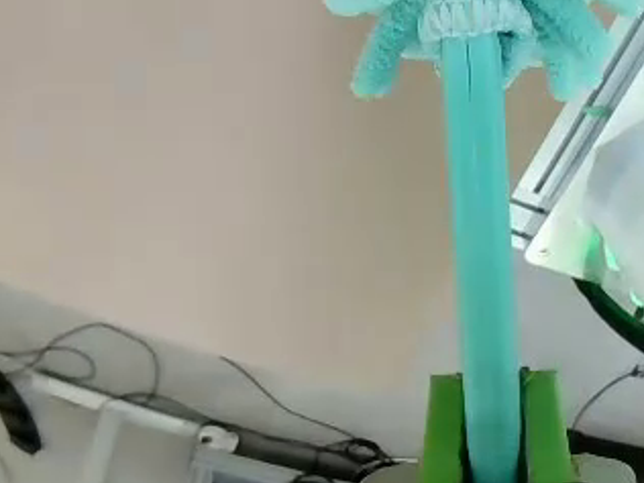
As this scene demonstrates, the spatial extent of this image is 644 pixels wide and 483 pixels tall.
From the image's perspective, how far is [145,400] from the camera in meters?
1.933

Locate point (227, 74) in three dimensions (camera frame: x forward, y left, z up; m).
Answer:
(0.415, 0.056, 0.094)

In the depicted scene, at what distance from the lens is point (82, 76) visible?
42.3 cm

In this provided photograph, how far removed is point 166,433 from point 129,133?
1655 mm

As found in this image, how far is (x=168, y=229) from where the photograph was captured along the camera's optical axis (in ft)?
1.596

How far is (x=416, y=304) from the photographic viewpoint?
1.668 ft

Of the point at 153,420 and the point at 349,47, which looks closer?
the point at 349,47

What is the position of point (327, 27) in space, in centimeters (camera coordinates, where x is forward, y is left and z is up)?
(39.2, -0.1, 11.6)

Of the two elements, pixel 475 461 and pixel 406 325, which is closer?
pixel 475 461

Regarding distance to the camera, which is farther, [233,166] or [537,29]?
[233,166]

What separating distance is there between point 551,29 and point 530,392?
6.5 cm

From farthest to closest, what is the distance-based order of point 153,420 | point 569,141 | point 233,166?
point 153,420
point 569,141
point 233,166

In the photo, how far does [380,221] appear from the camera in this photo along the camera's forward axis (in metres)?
0.467

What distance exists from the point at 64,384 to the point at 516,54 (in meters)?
1.974

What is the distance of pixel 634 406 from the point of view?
1.786 metres

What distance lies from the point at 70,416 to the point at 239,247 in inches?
68.82

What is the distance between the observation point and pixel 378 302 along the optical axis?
0.509 m

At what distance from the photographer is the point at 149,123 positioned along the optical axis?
43.8 cm

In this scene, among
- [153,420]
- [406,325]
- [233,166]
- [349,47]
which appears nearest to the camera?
[349,47]

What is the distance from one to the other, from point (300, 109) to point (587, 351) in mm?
1446

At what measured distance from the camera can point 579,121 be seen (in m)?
0.557

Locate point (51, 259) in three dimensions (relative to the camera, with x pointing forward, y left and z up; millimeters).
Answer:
(512, 196, -15)
